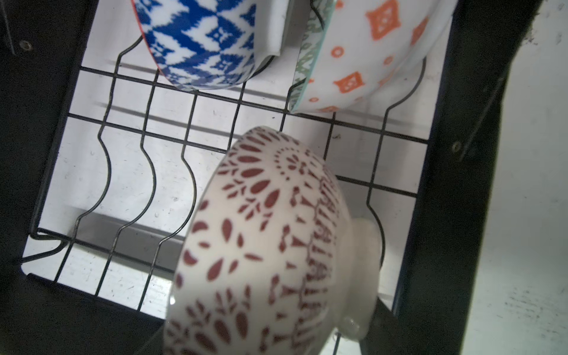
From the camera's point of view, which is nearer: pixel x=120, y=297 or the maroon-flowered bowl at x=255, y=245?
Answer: The maroon-flowered bowl at x=255, y=245
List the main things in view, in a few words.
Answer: Three patterned dishes, a wire rack with a dark frame
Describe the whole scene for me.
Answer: Patterned dishes are tipped on their sides in a dark wire rack, above a pale surface. The nearest is a white or cream bowl with a maroon floral pattern, and behind it are a blue-and-white one and a white one with orange shapes, both partly cut off by the top of the photo.
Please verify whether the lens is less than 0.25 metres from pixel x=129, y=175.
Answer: Yes
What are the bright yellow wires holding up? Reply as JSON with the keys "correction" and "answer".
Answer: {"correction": "The wires are dark, not bright yellow.", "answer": "patterned dishes"}
